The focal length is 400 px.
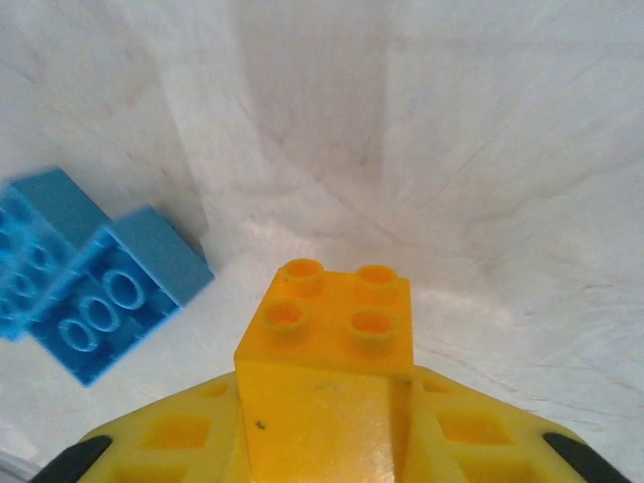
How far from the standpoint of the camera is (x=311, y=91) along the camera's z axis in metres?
0.101

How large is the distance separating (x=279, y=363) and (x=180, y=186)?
77 millimetres

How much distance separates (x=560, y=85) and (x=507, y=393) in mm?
88

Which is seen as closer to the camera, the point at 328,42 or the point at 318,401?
the point at 318,401

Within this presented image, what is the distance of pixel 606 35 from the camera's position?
8.1cm

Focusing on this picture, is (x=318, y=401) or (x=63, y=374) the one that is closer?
(x=318, y=401)

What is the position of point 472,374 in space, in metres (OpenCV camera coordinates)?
(0.048, 0.041, 0.121)

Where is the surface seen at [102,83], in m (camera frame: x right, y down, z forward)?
(-0.064, -0.048, 0.116)

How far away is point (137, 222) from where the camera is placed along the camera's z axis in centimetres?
11.5

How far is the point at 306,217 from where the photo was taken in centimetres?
11.6

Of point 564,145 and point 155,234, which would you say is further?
point 155,234

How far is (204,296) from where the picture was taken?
13.8cm

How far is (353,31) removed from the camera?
0.093 metres

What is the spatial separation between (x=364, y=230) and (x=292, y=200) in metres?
0.023

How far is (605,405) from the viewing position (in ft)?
0.371

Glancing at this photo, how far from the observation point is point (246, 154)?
113 millimetres

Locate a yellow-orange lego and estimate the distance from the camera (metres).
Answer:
(334, 328), 0.074 metres

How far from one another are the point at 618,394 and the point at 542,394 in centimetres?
1.9
